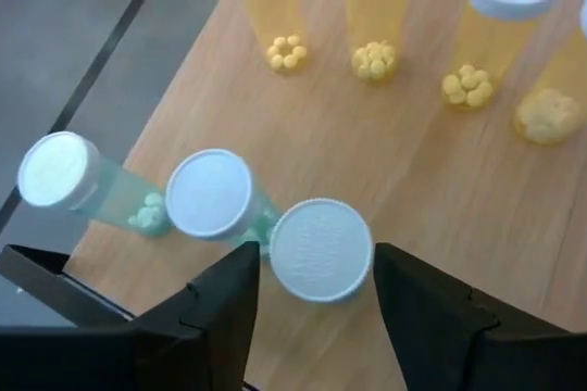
Input: To place the smooth white cap seen at (213, 200) at the bottle seen at (70, 179), which direction across the image would it travel, left or right?
Output: left
Input: Is the width of the smooth white cap seen at (213, 200) shorter than 1 cm? (yes/no)
Output: no
